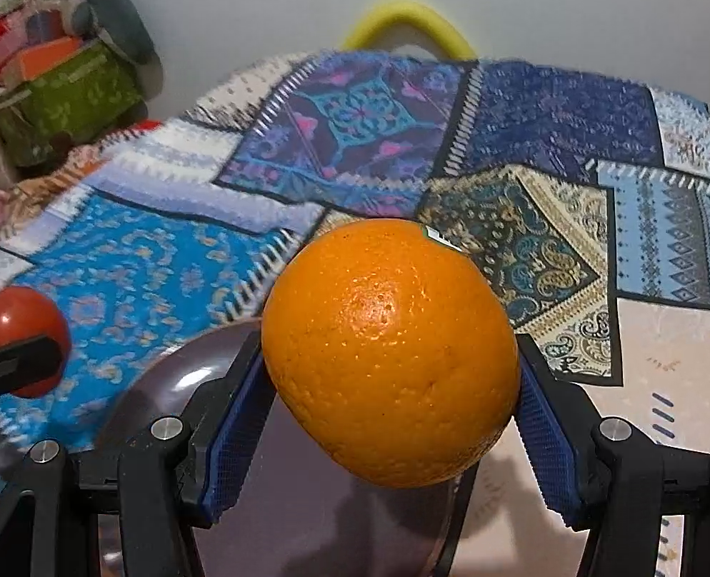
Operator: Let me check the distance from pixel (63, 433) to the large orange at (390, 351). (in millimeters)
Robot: 274mm.
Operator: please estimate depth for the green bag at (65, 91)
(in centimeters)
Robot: 108.4cm.
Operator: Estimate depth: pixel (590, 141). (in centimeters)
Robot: 34.3cm.
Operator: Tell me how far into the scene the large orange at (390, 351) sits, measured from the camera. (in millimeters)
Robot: 80mm.
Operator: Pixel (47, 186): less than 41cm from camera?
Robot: No.
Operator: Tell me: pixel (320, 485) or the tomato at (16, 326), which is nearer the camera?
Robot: The tomato at (16, 326).
